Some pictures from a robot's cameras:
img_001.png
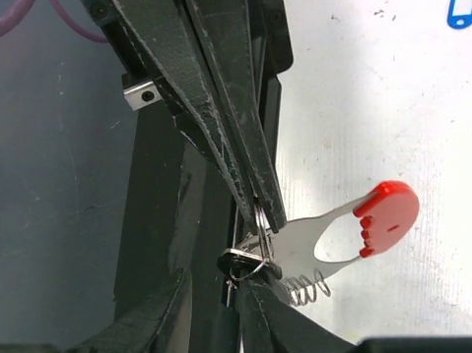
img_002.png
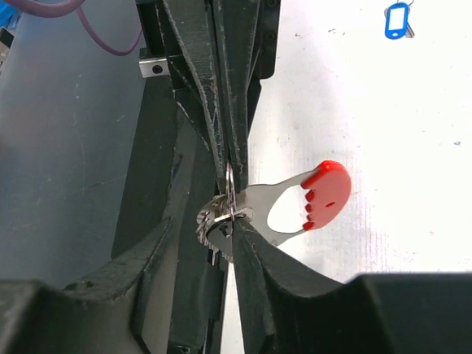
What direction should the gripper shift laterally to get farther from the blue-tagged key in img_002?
left

